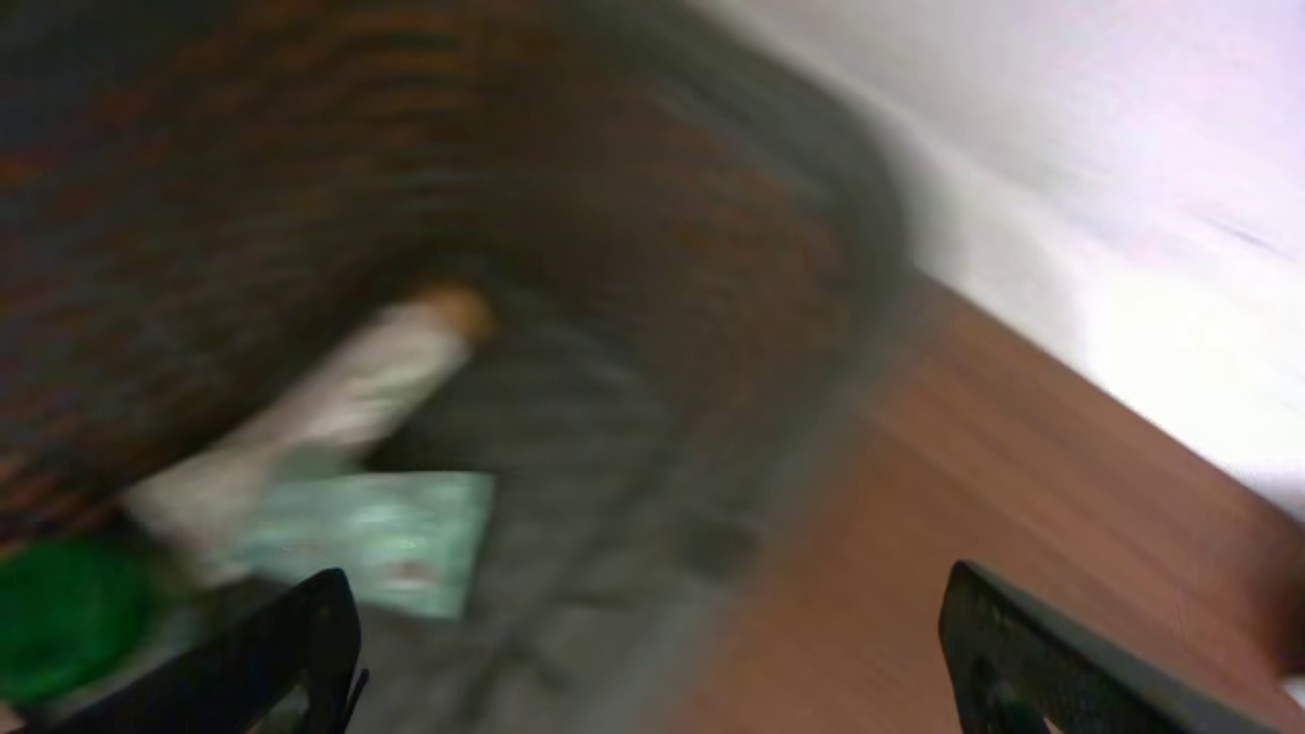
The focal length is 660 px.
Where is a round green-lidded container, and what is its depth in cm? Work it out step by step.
Pixel: (74, 588)
Endpoints: (77, 541), (77, 686)
Apparent size = 686 - 541 = 145 px
Physical size: about 6.3 cm
Depth = focal length * physical size / apparent size = 660 * 6.3 / 145 = 28.7 cm
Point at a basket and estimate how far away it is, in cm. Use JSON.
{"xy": [278, 155], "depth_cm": 31.8}
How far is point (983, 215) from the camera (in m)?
0.498
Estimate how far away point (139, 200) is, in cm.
27.8
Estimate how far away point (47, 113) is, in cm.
23.2
